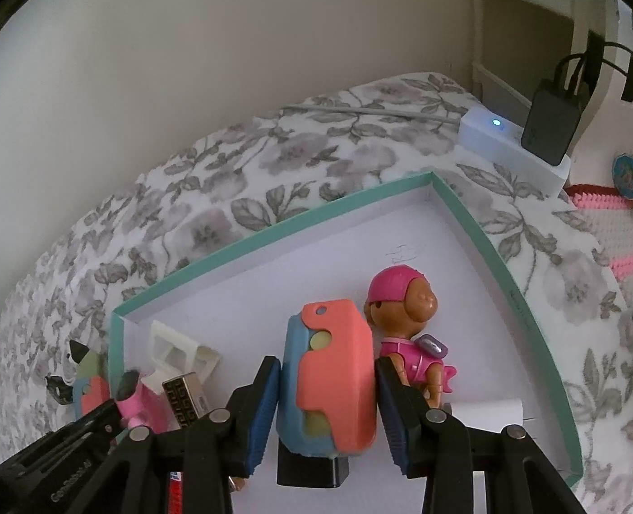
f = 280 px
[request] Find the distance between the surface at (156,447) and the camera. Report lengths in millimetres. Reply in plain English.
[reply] The surface at (156,447) appears at a camera distance of 58 millimetres.
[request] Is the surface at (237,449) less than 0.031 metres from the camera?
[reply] no
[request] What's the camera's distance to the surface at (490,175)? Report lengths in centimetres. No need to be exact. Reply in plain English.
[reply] The surface at (490,175) appears at a camera distance of 21 centimetres.
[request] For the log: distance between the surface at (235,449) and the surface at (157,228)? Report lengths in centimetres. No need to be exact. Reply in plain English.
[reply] The distance from the surface at (235,449) to the surface at (157,228) is 28 centimetres.
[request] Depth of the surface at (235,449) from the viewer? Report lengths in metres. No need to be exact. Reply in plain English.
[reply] The z-distance from the camera to the surface at (235,449) is 0.06 metres.
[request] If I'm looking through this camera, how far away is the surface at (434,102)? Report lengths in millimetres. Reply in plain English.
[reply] The surface at (434,102) appears at a camera distance of 283 millimetres.
